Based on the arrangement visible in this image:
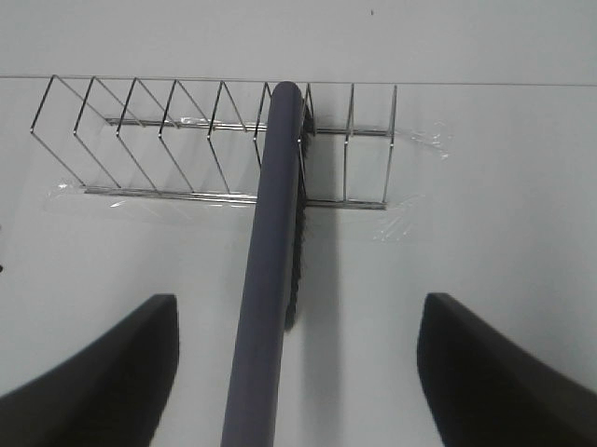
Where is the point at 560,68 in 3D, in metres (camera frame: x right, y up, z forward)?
(0.284, 0.151, 0.512)

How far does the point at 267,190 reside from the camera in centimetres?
34.8

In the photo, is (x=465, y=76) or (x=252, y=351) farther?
(x=465, y=76)

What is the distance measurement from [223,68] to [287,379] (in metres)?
0.34

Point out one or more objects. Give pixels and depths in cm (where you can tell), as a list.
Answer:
- wire rack [187, 141]
- brush handle [270, 278]: 30.5 cm

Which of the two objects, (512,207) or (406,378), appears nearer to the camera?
(406,378)

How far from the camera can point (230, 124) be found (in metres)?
0.51

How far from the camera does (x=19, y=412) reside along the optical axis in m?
0.07

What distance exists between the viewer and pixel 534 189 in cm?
45.6

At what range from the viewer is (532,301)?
1.355ft

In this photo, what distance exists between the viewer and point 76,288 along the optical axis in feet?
1.43

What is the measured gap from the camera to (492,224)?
1.454ft

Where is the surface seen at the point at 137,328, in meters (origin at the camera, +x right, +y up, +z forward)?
(-0.033, -0.025, 0.096)

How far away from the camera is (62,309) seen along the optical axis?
42.8cm

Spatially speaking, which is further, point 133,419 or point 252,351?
point 252,351

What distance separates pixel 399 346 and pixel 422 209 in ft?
0.44

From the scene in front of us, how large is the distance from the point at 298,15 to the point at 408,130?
0.665 ft

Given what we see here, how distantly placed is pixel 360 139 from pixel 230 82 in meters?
0.16
